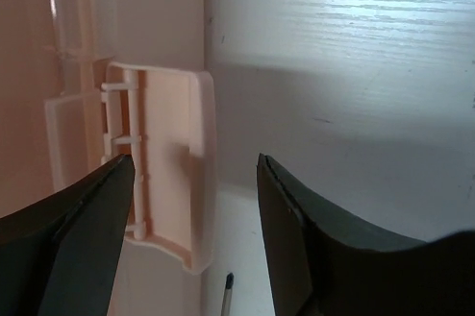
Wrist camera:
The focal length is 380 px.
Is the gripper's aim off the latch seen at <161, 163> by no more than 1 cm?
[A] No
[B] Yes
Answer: A
